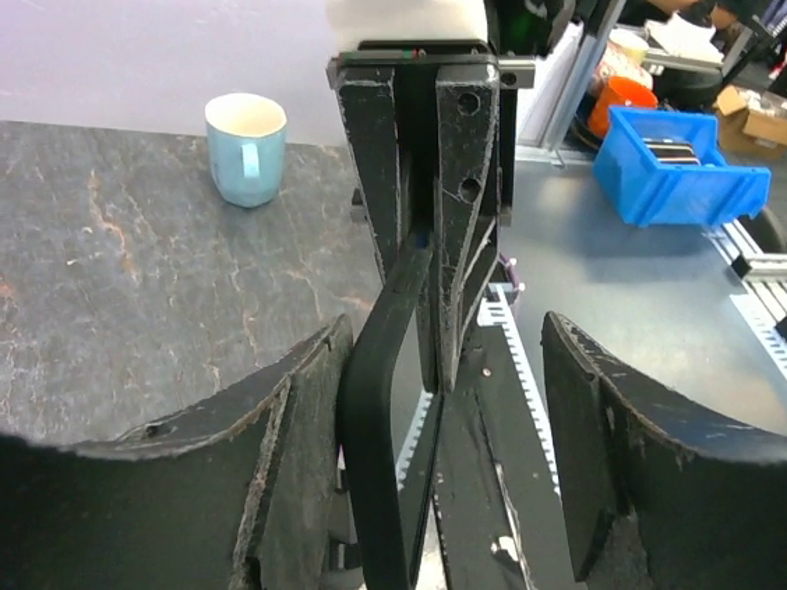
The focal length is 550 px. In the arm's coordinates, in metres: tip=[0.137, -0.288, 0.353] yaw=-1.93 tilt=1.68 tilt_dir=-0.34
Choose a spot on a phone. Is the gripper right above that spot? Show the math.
Phone: at (380, 451)
Spot straight below the gripper: below the image
Gap right in the image: about -0.015 m
Gap up in the image: about -0.037 m (as if seen from straight overhead; perspective puts the point's pixel above the landing spot)
Image right, in the arm's axes = (cos(yaw), sin(yaw)) = (cos(-1.93), sin(-1.93)) = (-0.352, -0.936)
Image up, in the arm's axes = (-sin(yaw), cos(yaw)) = (0.936, -0.352)
Move = gap right * image right + gap up * image up = -0.015 * (-0.352, -0.936) + (-0.037) * (0.936, -0.352) = (-0.029, 0.027) m
Target = tip + move = (0.137, -0.288) + (-0.029, 0.027) = (0.108, -0.261) m
Distance to move = sqrt((-0.029)^2 + 0.027^2) = 0.040 m
Lined up (within 0.02 m)? 0.040 >= 0.02, so no
